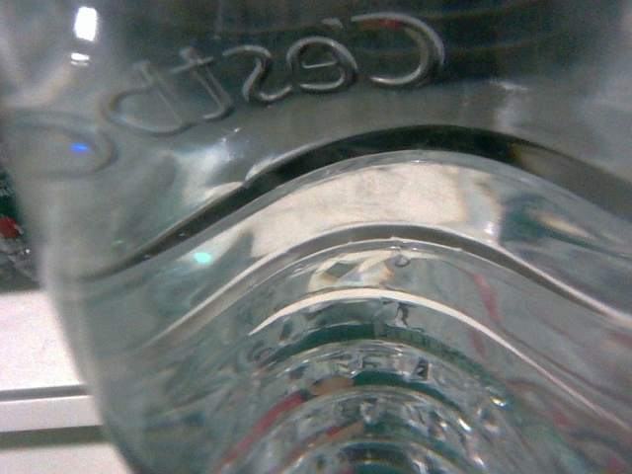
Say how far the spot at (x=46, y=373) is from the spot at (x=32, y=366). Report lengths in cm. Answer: 1.9 cm
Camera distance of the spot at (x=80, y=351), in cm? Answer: 23.4 cm
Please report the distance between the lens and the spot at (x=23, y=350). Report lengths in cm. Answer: 32.8 cm
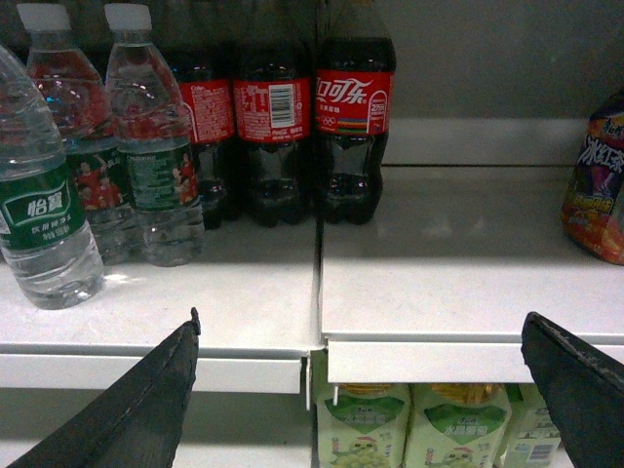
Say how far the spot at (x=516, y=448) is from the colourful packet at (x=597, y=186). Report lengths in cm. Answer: 29.7 cm
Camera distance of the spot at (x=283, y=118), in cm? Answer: 37.8 cm
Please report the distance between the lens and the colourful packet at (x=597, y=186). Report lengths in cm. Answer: 36.5 cm
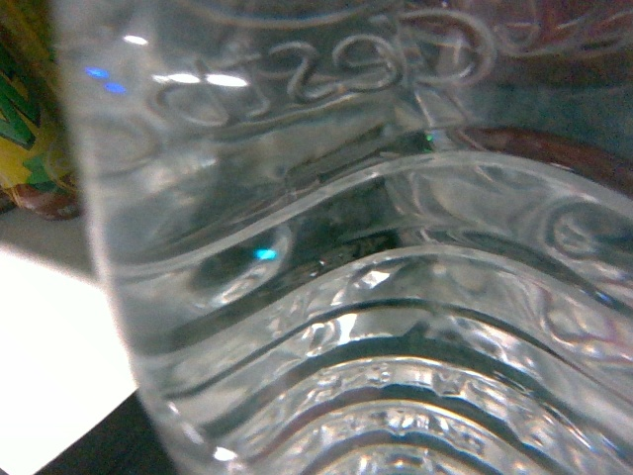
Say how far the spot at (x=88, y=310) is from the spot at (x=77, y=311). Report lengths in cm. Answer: 0.8 cm
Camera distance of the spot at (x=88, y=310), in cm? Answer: 26.0 cm
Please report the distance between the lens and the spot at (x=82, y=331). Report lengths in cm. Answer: 24.9 cm
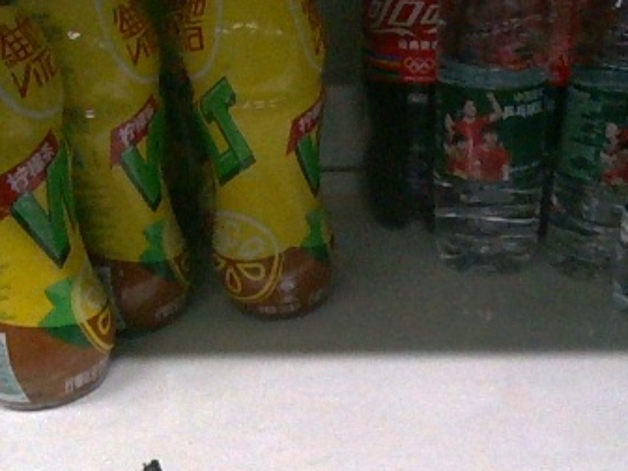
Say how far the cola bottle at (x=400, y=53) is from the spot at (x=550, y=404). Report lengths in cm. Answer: 23.8 cm
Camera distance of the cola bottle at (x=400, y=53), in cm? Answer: 46.7 cm
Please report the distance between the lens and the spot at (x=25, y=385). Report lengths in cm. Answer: 33.8 cm
